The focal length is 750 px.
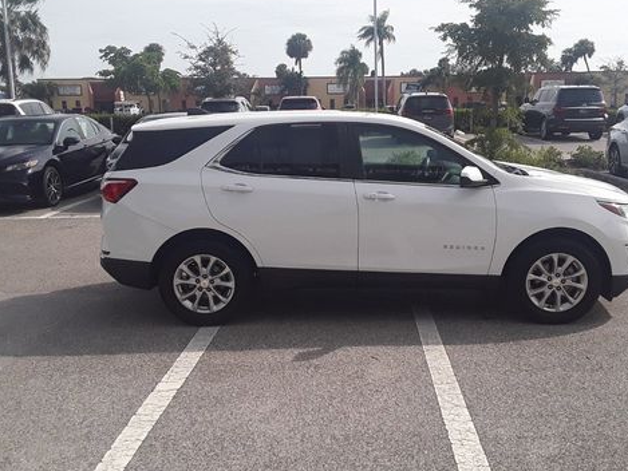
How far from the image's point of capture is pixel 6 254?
9405mm

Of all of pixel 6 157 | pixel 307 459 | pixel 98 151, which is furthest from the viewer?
pixel 98 151

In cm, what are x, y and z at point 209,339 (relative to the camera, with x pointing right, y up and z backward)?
(-80, -80, -587)

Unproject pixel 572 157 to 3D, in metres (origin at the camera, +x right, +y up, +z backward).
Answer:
(5.87, 1.78, -16.80)

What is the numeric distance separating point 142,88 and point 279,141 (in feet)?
158

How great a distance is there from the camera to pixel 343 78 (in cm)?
6898

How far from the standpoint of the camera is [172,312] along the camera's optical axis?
6.18m

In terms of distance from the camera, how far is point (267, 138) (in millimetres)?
6108

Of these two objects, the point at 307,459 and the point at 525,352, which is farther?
the point at 525,352

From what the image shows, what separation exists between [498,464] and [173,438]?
1766mm

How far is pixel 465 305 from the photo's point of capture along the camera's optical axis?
6.60 meters

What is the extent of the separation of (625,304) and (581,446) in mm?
2955

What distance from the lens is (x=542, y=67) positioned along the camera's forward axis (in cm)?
2004

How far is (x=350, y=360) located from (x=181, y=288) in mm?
1592

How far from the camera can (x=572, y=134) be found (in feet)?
92.3

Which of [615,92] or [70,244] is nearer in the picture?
[70,244]

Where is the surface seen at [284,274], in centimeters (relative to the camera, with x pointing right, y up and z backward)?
(-23, -32, -606)

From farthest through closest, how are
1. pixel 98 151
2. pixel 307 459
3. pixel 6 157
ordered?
pixel 98 151 > pixel 6 157 > pixel 307 459

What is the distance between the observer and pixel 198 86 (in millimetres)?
37277

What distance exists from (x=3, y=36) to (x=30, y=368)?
38.1 metres

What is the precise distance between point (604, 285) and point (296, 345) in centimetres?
252

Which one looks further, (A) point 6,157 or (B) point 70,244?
(A) point 6,157

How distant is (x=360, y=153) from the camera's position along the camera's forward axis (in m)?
6.04
